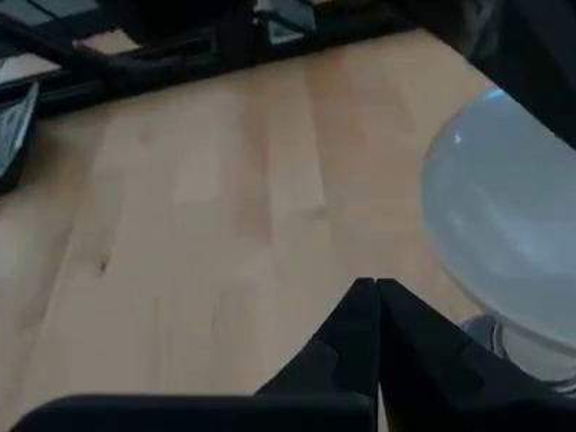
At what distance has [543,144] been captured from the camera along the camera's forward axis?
118mm

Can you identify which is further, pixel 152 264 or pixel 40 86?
pixel 40 86

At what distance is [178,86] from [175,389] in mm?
343

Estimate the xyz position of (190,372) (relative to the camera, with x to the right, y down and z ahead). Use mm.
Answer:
(-59, 95, 291)

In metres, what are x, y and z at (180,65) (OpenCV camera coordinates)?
(-0.114, -0.161, 0.510)

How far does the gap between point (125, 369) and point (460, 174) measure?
257 mm

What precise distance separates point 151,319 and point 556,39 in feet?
0.966

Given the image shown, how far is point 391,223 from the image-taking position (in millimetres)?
325

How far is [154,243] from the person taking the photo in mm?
372

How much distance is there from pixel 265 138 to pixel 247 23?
15.0cm

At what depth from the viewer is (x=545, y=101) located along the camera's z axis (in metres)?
0.103

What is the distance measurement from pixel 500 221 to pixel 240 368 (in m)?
0.206

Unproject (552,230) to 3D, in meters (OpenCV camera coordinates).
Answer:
(0.068, 0.004, 0.114)

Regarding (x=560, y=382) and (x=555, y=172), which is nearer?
(x=555, y=172)

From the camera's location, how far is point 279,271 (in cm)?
32.3

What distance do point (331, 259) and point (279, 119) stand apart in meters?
0.172

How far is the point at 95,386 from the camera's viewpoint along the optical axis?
30.2 cm

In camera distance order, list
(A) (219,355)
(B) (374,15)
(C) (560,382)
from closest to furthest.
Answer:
(C) (560,382), (A) (219,355), (B) (374,15)

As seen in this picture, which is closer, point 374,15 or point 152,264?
point 152,264

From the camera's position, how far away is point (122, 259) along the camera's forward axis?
37.0cm

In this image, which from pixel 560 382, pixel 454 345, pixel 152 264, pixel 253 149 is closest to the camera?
pixel 454 345

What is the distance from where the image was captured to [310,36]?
491 millimetres

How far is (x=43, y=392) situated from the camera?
31.0cm
